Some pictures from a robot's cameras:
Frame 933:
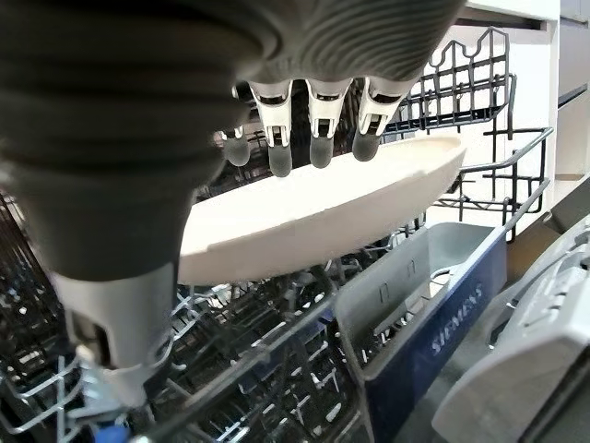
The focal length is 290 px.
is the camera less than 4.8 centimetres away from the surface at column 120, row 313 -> No
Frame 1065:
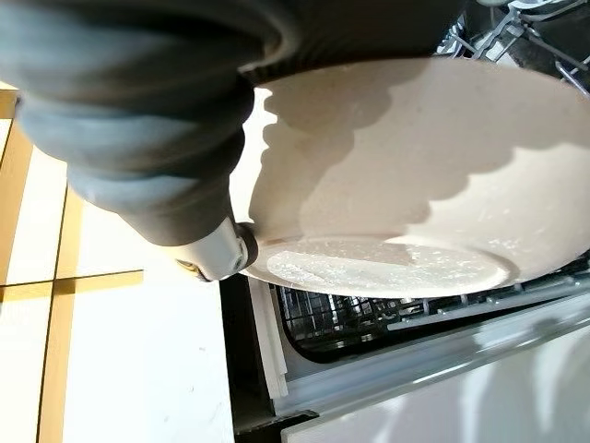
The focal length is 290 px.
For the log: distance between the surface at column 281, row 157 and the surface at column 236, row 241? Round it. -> Roughly 3 centimetres.
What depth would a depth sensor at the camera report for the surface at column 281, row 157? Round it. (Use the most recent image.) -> 9 centimetres, roughly.
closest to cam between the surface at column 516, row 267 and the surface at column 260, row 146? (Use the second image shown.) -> The surface at column 260, row 146 is closer to the camera.
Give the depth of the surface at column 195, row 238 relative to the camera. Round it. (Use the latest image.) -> The camera is 8 centimetres from the surface at column 195, row 238.
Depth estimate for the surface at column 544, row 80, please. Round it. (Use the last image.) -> The camera is 8 centimetres from the surface at column 544, row 80.
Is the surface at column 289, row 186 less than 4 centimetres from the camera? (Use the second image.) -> No
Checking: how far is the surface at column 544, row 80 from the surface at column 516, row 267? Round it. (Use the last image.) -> I get 7 centimetres.
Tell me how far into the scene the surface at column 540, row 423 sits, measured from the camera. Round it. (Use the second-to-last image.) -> Maybe 10 centimetres.
